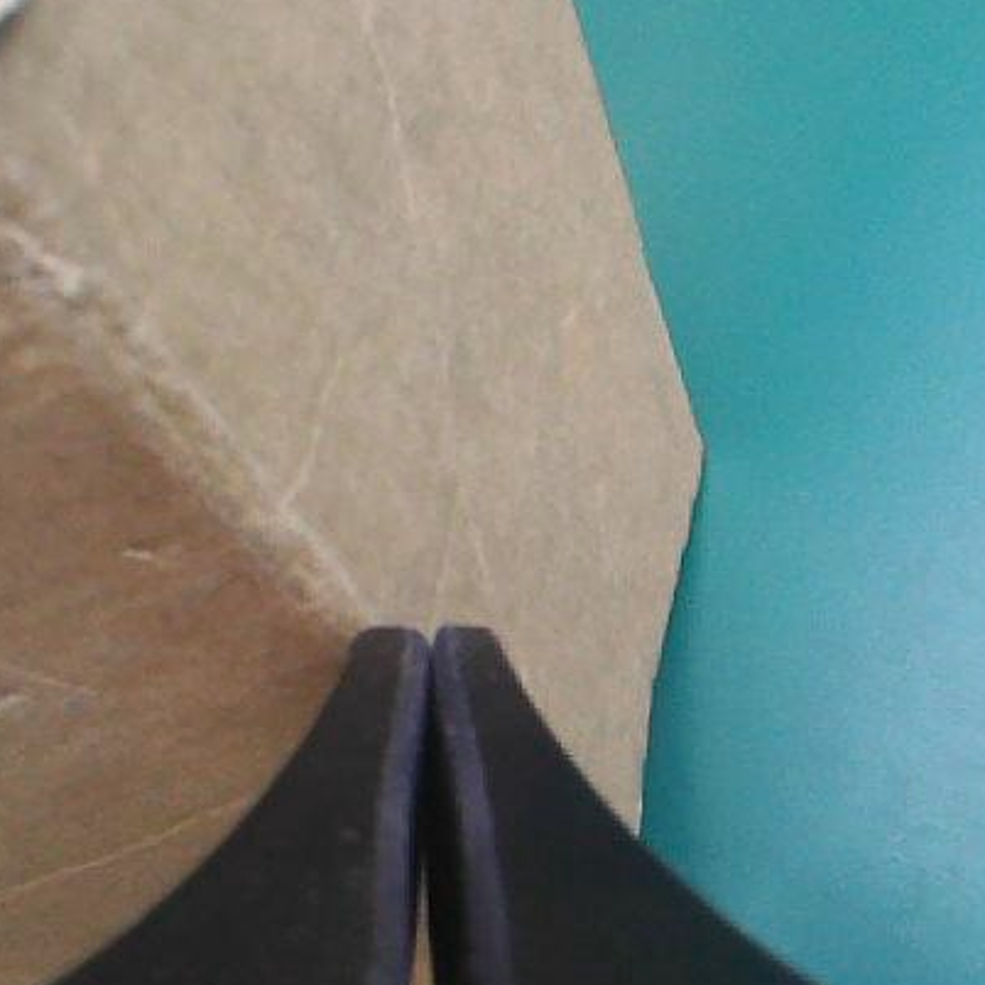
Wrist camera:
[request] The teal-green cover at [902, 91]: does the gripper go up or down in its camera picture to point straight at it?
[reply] up
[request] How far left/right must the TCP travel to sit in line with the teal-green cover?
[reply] right 0.104 m
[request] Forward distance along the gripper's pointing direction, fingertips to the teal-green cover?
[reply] around 0.168 m
